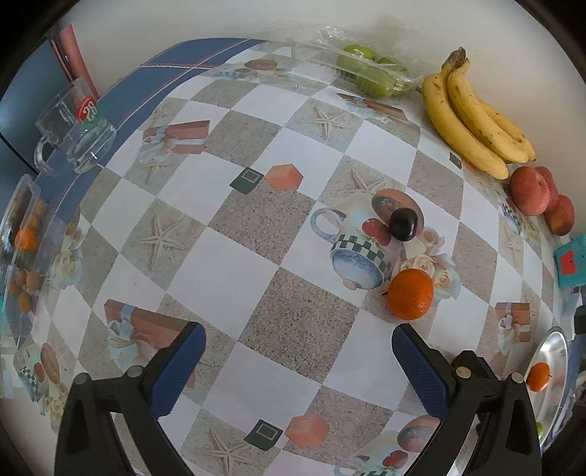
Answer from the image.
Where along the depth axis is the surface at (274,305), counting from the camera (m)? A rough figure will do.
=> 0.15 m.
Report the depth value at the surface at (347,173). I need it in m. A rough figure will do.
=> 0.19 m.
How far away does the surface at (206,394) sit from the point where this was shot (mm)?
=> 132 mm.
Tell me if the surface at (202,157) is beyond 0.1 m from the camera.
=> Yes.
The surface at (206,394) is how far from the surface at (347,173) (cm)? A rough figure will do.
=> 21 cm.
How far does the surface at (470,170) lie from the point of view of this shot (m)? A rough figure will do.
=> 0.21 m.
